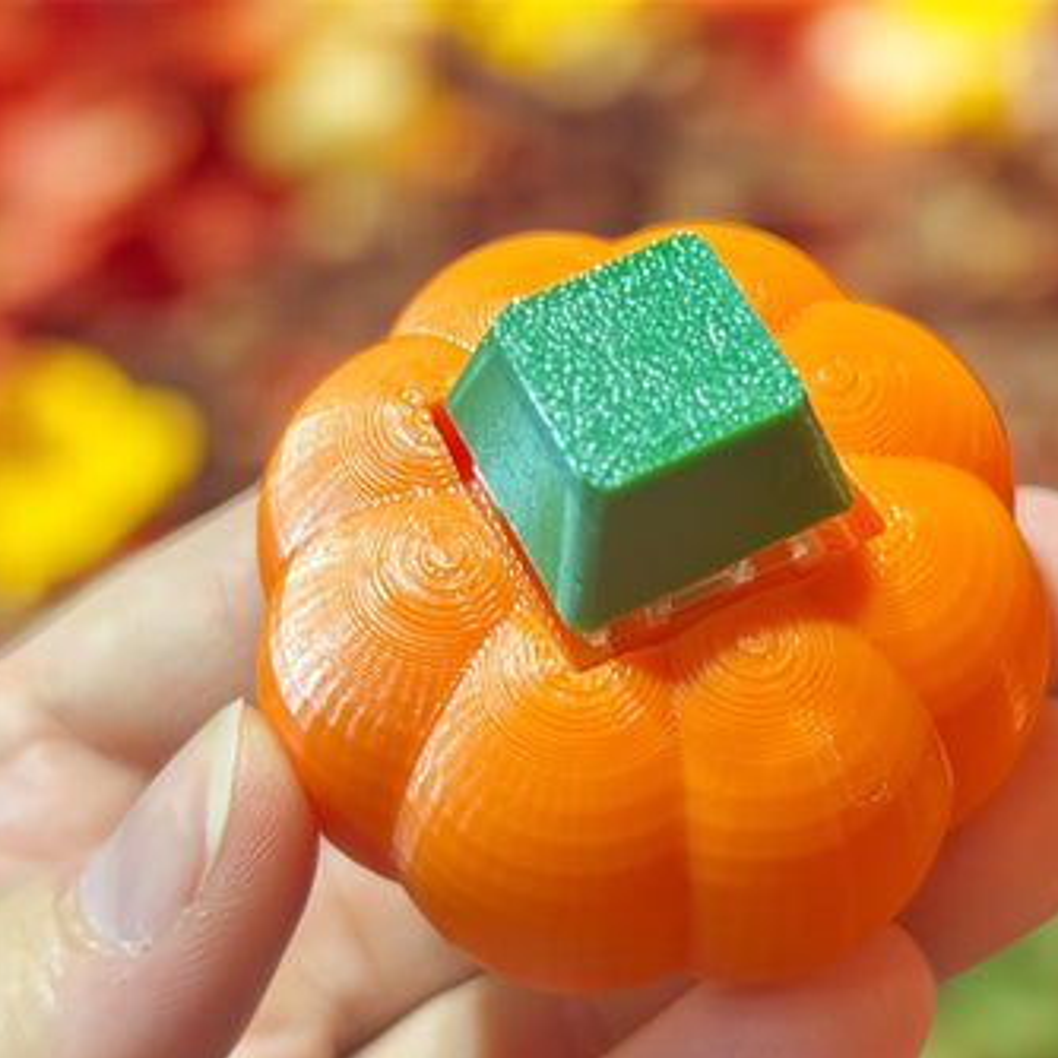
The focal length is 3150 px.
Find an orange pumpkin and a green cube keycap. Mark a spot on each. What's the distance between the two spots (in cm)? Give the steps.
Orange pumpkin: pixel (666, 726), depth ≈ 18.8 cm
Green cube keycap: pixel (641, 432), depth ≈ 18.2 cm
Gap in the image plane ≈ 1.7 cm
Depth gap = 18.8 - 18.2 = 0.6 cm
Distance = sqrt(gap in the image plane^2 + depth gap^2) = sqrt(1.7^2 + 0.6^2) = 1.8 cm
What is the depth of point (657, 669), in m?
0.19
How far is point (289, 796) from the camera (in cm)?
18.9
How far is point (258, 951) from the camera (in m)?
0.19
